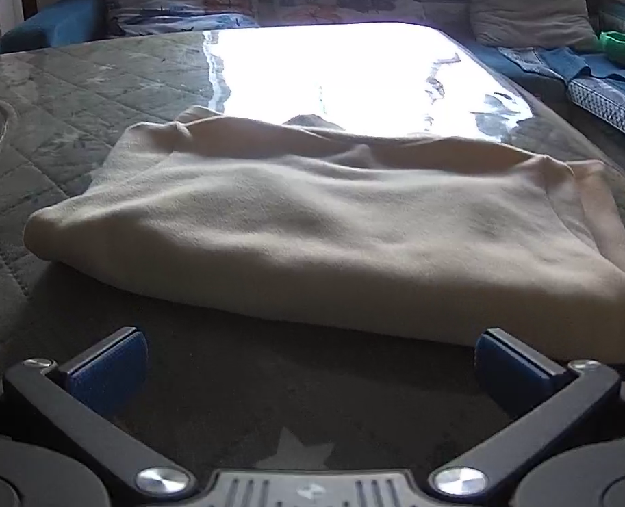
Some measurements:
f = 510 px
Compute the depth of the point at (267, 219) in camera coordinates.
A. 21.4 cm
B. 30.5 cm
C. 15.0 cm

A

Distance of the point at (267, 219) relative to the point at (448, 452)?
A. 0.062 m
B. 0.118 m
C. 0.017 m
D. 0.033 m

B

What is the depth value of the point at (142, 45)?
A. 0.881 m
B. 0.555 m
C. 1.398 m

B

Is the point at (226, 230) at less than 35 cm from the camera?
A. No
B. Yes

B

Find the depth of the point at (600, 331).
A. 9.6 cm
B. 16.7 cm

B

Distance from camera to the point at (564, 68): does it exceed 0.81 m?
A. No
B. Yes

B

